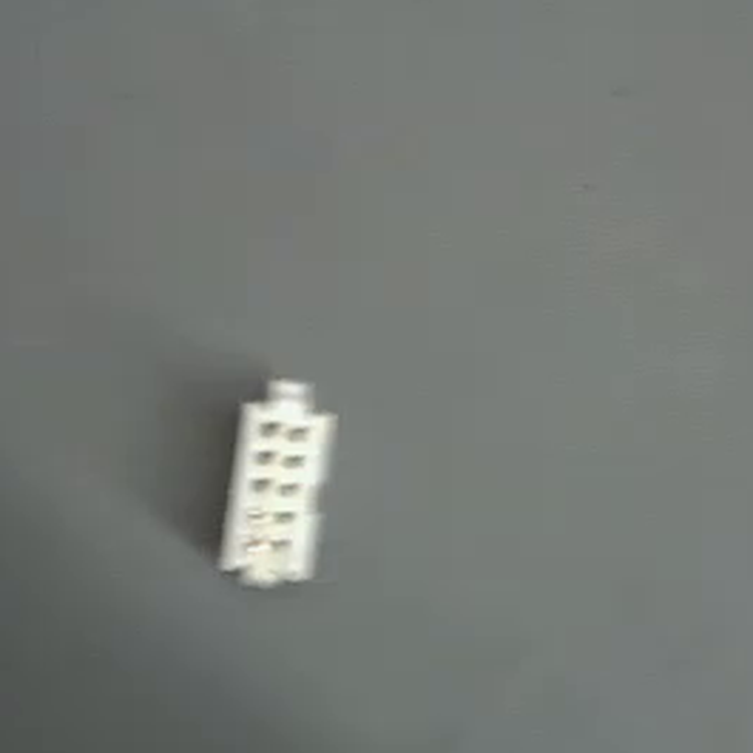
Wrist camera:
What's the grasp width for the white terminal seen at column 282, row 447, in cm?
roughly 1.2cm

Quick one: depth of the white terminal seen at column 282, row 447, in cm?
24.8cm or so.

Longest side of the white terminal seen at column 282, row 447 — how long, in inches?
Roughly 1.2in.

